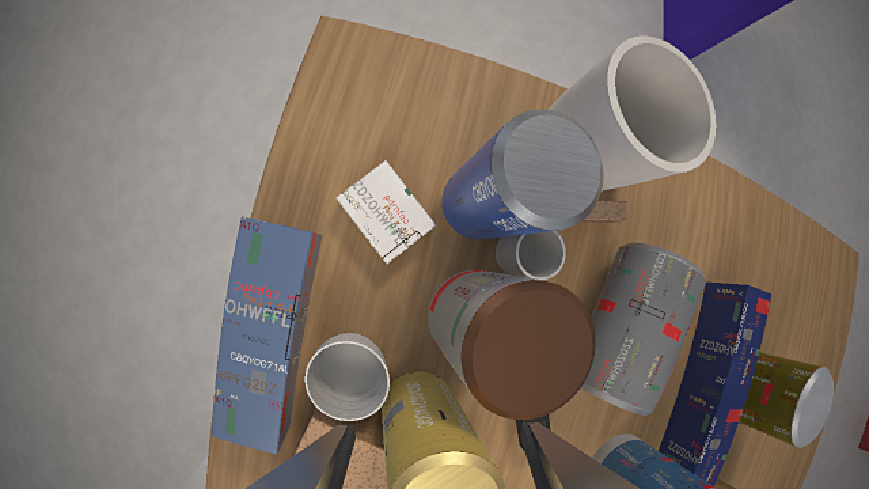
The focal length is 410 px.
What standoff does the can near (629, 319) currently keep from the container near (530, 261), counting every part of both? approx. 5 centimeters
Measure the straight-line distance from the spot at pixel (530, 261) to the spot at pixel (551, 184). approx. 14 centimeters
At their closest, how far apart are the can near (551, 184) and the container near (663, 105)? approx. 3 centimeters
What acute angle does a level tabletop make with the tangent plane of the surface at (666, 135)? approx. 89°
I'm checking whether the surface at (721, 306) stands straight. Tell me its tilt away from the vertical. approx. 0°
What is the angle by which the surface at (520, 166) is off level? approx. 0°
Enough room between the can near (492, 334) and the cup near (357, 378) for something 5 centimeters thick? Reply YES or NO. NO
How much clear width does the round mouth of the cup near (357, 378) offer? approx. 5 centimeters
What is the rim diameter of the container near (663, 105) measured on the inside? approx. 7 centimeters
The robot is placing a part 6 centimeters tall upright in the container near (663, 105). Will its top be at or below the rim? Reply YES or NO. YES
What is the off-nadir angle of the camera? approx. 8°
